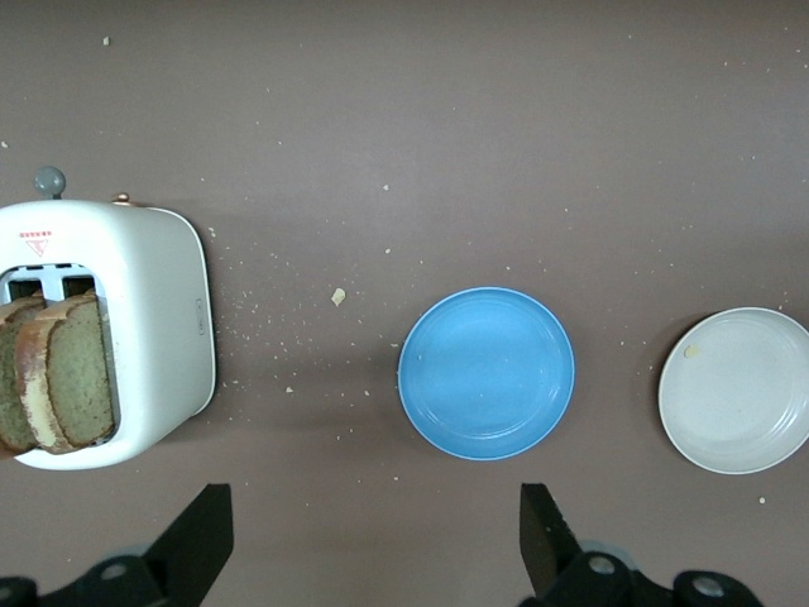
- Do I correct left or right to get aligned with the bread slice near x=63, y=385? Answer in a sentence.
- The lateral correction needed for the bread slice near x=63, y=385 is to the left.
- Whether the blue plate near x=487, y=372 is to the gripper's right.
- yes
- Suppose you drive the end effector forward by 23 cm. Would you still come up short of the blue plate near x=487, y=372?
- yes
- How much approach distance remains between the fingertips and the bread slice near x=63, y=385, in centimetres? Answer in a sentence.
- The fingertips would draw even with the bread slice near x=63, y=385 after a forward move of 17.3 cm.
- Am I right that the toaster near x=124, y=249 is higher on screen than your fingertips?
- Yes.
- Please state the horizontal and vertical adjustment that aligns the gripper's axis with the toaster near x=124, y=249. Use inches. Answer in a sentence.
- The alignment correction needed for the toaster near x=124, y=249 in the gripper's own frame is 8.6 in to the left and 3.5 in up.
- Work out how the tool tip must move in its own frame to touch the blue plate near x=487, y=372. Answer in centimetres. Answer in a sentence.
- The hand-frame displacement from the fingertips to the blue plate near x=487, y=372 is 10.0 cm to the right, 4.6 cm down and 39.7 cm forward.
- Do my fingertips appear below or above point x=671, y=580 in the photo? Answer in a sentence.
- In the photo, the fingertips are above point x=671, y=580.
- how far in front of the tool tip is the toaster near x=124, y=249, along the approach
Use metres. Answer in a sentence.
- Only counting the approach direction, the toaster near x=124, y=249 is forward of the fingertip plane by 0.234 m.
